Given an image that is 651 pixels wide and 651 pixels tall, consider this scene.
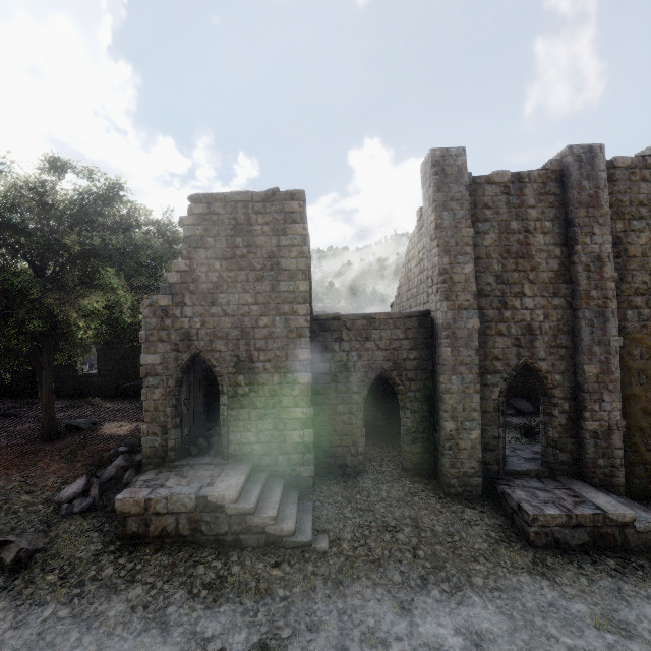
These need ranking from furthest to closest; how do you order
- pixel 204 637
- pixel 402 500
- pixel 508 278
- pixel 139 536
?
pixel 508 278
pixel 402 500
pixel 139 536
pixel 204 637

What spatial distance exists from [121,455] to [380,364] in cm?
1019

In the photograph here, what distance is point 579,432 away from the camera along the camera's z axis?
11875 mm

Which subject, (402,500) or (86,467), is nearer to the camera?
(402,500)

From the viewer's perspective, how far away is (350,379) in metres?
12.9

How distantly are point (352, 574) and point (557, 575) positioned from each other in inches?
219

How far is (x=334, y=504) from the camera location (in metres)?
11.1

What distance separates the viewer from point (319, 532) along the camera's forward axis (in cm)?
991

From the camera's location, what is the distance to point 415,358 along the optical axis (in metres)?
13.0

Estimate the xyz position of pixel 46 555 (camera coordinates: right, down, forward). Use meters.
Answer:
(-7.45, 6.14, 8.68)

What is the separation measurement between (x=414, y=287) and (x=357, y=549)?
11.4 m

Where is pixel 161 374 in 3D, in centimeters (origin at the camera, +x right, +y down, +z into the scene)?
(-589, 177, 1167)

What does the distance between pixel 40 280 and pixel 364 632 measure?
15.9m

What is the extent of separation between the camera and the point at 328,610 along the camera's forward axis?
7.66 m

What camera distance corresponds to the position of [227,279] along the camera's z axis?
11805 millimetres

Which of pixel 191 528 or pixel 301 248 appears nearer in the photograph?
pixel 191 528

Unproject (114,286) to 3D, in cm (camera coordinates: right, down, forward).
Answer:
(-802, -149, 1237)

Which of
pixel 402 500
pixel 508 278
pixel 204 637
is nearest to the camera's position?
pixel 204 637

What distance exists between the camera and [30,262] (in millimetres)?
13055

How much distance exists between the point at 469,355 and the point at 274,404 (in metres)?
7.25

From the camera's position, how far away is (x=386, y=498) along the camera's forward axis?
1148 centimetres

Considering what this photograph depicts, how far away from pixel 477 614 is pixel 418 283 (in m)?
11.8

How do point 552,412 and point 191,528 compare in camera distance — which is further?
point 552,412
